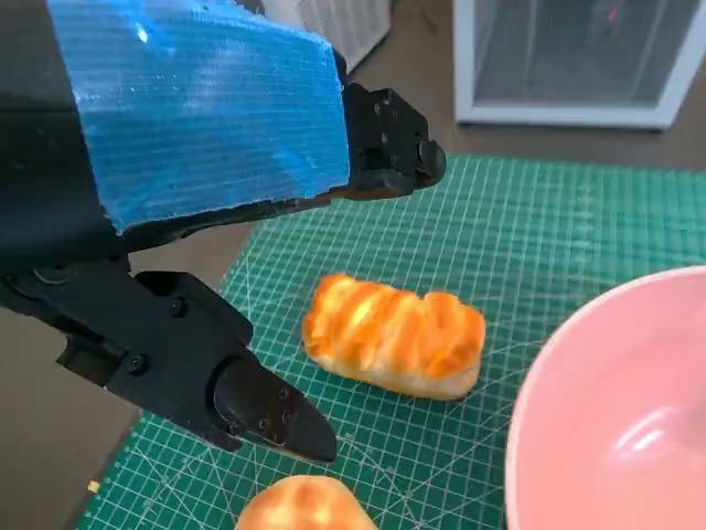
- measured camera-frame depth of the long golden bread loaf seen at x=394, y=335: 9.6 in.
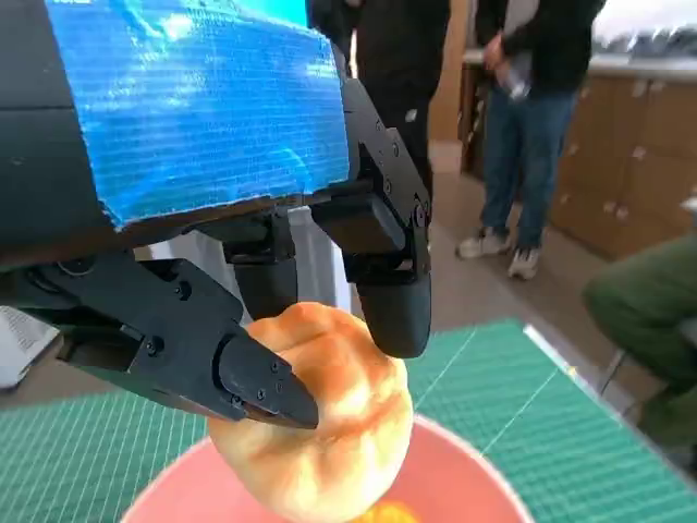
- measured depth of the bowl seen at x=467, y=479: 8.8 in.
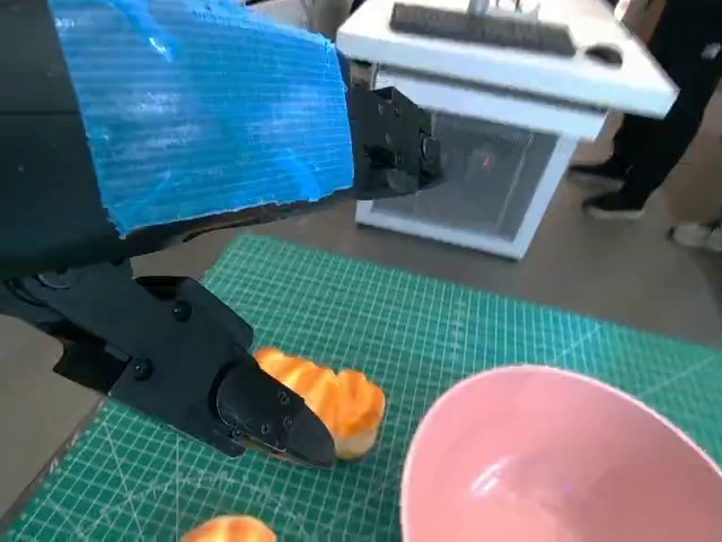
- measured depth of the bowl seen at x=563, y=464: 12.1 in.
